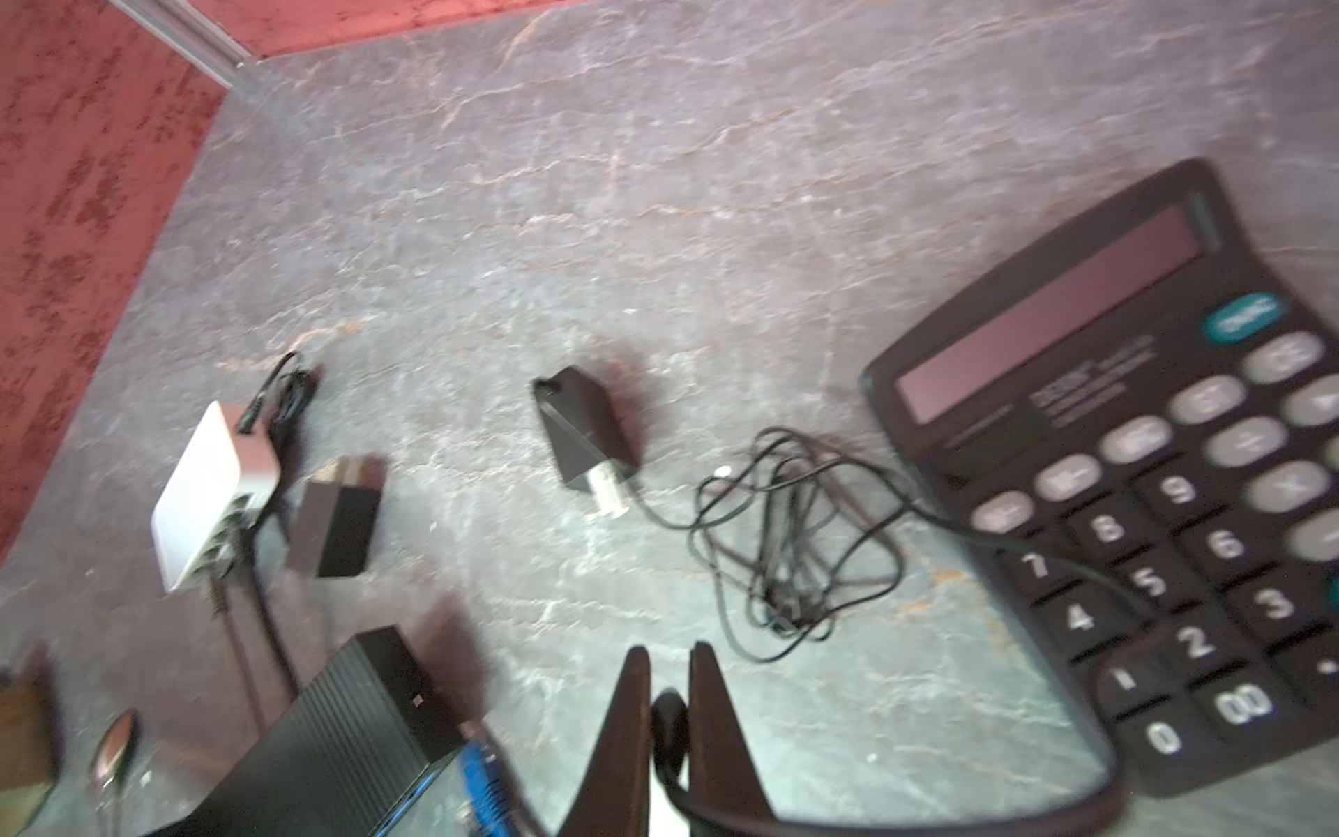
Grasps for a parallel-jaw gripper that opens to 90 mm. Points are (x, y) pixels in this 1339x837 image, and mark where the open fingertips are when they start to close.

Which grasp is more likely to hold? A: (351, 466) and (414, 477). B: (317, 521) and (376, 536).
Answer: B

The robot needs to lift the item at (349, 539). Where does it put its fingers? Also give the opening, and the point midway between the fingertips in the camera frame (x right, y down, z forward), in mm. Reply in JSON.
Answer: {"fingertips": [[345, 466], [348, 598]], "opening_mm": 77, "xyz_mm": [-190, 70, 285]}

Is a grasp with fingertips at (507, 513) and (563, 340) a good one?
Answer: No

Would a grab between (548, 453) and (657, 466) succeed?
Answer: Yes

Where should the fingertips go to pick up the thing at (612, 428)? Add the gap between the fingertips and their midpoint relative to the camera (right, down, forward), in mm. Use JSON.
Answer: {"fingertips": [[572, 534], [620, 347]], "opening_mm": 90, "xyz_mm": [-32, 15, 233]}

